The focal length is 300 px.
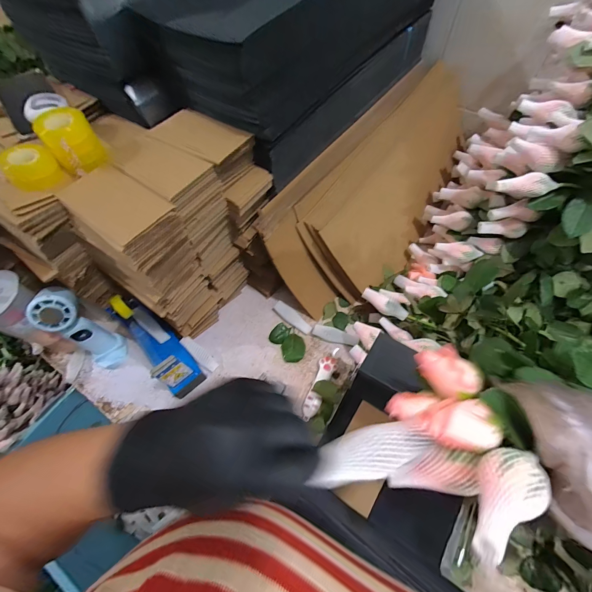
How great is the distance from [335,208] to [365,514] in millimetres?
485

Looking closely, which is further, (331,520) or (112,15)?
(112,15)

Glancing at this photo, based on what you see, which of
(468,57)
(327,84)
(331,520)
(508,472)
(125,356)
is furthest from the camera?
(468,57)

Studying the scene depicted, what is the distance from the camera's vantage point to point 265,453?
0.15 meters

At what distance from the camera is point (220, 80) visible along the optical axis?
389mm

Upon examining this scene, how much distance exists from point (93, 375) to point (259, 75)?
0.60 metres

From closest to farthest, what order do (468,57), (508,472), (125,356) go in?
(508,472), (125,356), (468,57)

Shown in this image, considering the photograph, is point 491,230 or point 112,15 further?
point 491,230

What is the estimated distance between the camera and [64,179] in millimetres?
438

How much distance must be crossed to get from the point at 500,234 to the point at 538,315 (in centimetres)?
14.8

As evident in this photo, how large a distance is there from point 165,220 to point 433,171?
0.62m

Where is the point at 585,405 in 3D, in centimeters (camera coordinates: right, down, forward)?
(20.6, 7.8, 21.3)

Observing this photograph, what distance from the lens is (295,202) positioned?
1.704 ft

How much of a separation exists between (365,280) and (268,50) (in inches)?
15.46

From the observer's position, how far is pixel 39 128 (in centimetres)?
40.0

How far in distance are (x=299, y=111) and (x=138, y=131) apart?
0.25 m

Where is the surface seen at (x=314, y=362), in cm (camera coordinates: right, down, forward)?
(3.5, 12.7, 57.2)

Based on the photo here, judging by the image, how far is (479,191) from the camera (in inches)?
21.77

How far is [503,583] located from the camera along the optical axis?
1.338 ft

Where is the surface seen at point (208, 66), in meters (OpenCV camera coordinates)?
(-0.111, -0.290, 0.379)

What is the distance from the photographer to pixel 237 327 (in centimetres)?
61.7

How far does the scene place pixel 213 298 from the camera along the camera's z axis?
58.5 centimetres
